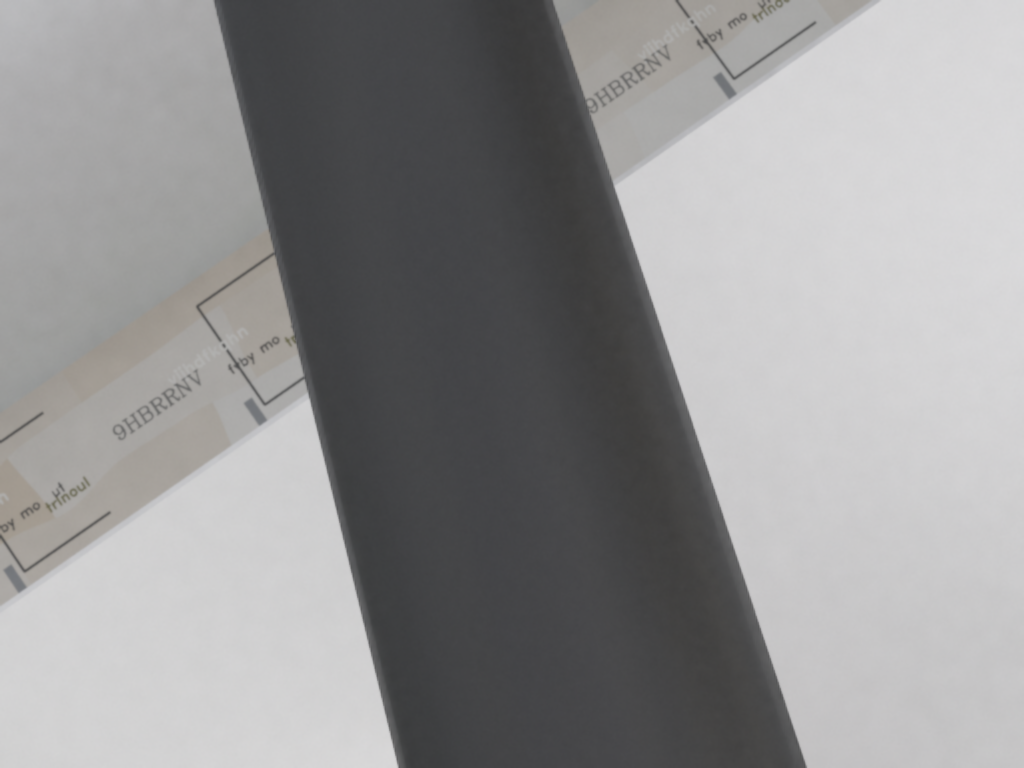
camera depth of the spot at pixel <678, 530> = 32.0 centimetres
the spot at pixel <925, 581> camera depth = 52.9 centimetres
depth reading for the spot at pixel <458, 639> = 31.1 centimetres
the spot at pixel <366, 698> depth from viewpoint = 52.7 centimetres
direct distance the spot at pixel <468, 605>–the spot at pixel <366, 698> = 22.6 centimetres
